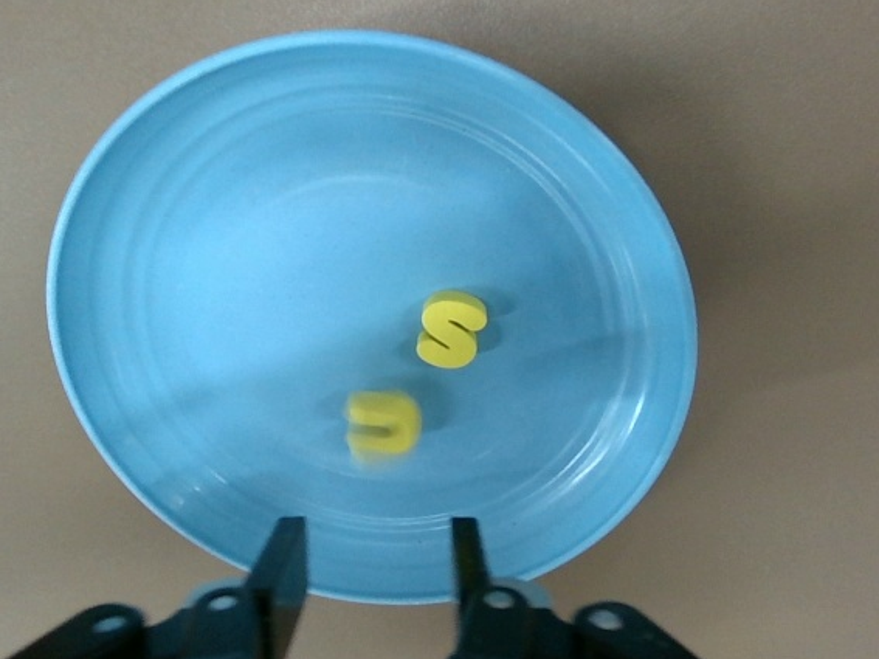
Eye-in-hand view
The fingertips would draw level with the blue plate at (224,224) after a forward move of 1.2 in.
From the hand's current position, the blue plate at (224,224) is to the left.
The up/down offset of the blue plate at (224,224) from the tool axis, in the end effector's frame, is 3.6 in up.
